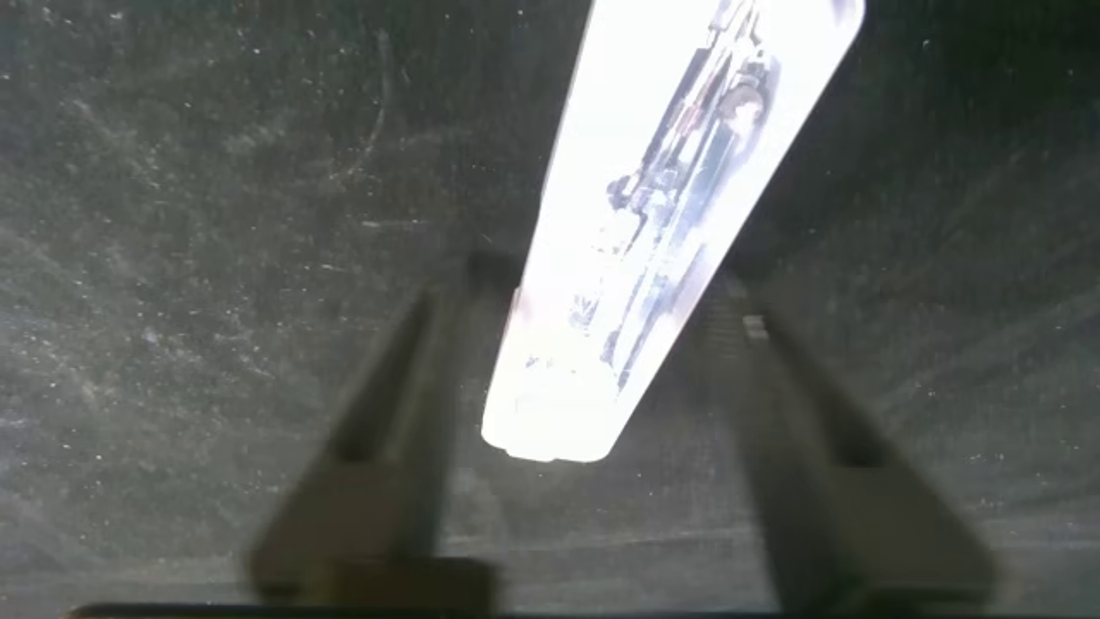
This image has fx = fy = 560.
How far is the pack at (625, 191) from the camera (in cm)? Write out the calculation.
Real size ≈ 3.6 cm
Edges: (552, 148), (725, 250)
Apparent size = √((725 − 552)² + (250 − 148)²) = 201 px
Distance from the camera = focal length × real size ÷ apparent size = 560 × 3.6 ÷ 201 = 10.0 cm
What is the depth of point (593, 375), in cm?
12.8
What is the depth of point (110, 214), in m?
0.12
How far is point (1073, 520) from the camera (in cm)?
18.5
